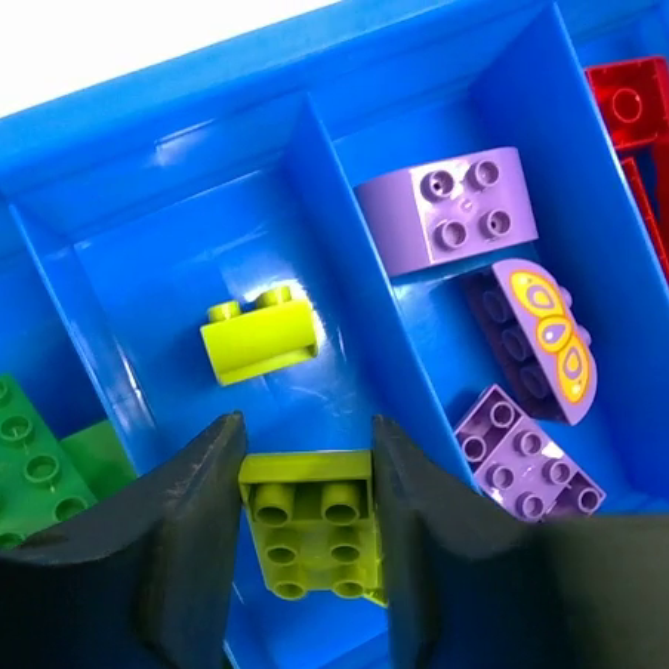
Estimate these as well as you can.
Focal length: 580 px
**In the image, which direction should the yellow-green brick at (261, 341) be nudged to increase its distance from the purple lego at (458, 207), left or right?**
left

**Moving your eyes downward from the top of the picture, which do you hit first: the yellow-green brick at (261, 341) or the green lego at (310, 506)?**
the yellow-green brick

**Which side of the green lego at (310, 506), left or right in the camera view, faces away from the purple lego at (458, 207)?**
left

